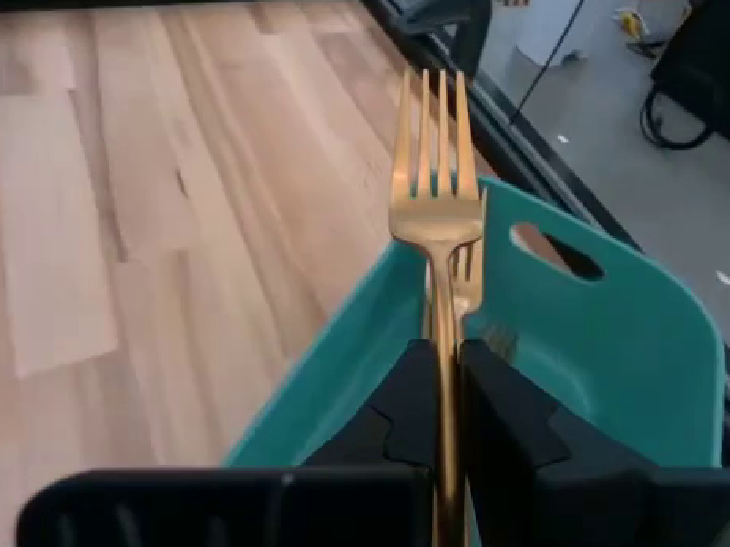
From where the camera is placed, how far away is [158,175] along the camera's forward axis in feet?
1.035

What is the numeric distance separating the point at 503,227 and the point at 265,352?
131 mm

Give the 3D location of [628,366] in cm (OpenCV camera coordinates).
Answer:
(12.4, 4.4, 23.0)

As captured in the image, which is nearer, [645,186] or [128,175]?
[128,175]

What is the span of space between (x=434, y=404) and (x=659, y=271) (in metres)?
0.180

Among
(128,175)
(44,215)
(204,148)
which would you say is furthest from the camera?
(204,148)

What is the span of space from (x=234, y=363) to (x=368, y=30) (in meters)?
0.334

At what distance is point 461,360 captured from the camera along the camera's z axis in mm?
98

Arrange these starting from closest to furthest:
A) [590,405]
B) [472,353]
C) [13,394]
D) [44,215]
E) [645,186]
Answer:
[472,353], [13,394], [590,405], [44,215], [645,186]

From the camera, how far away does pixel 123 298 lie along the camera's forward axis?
0.263 metres

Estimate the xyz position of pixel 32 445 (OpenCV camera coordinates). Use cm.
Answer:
(-13.5, 7.0, 21.8)

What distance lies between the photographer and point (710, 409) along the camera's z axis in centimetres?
17.5

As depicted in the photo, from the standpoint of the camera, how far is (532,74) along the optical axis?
2054 millimetres

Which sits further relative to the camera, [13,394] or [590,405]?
[590,405]

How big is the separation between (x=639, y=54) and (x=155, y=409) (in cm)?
270.4

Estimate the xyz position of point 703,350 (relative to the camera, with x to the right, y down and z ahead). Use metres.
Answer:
(0.136, 0.031, 0.194)

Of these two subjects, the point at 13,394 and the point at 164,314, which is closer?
the point at 13,394

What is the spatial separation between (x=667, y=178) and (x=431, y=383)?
2.020 metres

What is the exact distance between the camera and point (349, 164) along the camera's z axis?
1.131 feet

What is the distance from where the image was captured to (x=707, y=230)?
1616mm

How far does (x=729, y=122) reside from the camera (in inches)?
73.28

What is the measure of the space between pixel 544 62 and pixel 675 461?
223.8 cm

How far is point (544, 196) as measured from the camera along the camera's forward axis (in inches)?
13.13
